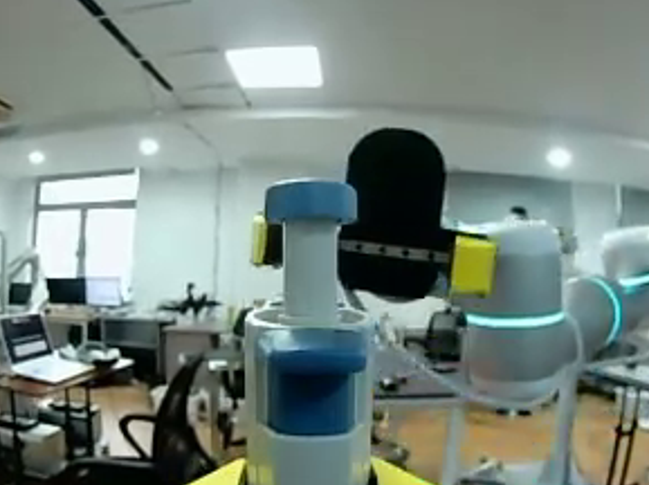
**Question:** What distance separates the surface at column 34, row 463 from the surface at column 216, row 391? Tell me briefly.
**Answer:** approx 3.7 feet

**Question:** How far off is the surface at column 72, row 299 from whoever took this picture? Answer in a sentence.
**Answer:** The camera is 17.3 feet from the surface at column 72, row 299.

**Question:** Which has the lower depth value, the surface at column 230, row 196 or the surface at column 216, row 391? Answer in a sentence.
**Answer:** The surface at column 216, row 391 is closer to the camera.

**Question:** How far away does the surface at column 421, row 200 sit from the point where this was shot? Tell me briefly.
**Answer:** Estimated at 1.0 feet.

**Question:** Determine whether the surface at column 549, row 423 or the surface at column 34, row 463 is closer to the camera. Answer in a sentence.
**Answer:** I'd say the surface at column 34, row 463.

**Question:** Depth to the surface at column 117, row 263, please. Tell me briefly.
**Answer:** About 17.8 feet from the camera.

